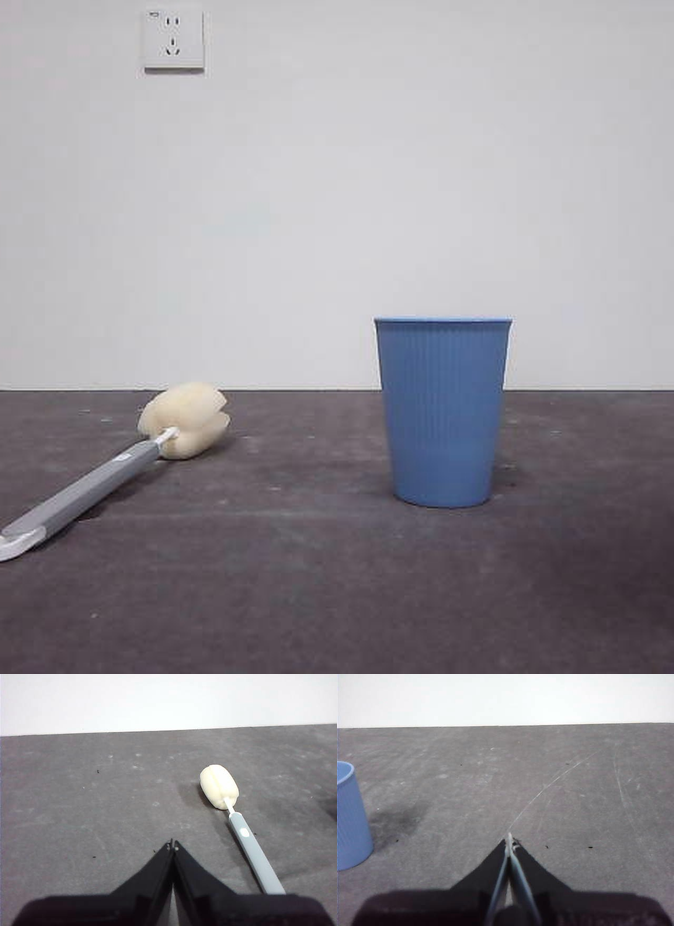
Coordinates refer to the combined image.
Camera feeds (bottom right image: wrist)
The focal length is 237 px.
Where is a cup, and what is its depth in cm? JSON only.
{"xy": [350, 816], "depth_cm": 25.3}
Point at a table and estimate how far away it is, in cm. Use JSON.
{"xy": [558, 779], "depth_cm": 43.7}
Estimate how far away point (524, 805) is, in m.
0.370
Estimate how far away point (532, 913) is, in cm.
7.6
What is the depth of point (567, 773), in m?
0.456
